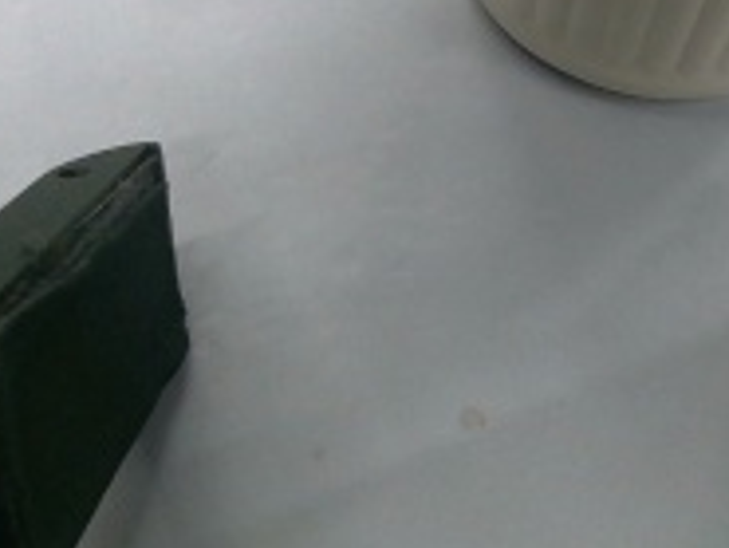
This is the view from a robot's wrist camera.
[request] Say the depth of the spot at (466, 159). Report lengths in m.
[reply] 0.113 m.
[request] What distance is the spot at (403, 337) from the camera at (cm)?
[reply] 10.5 cm.
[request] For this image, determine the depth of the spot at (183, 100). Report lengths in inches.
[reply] 4.7 in.
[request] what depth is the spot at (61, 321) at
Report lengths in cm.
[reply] 7.4 cm.
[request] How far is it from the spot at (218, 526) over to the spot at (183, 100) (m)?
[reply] 0.056 m.
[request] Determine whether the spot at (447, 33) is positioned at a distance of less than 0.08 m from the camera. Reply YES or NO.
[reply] NO.
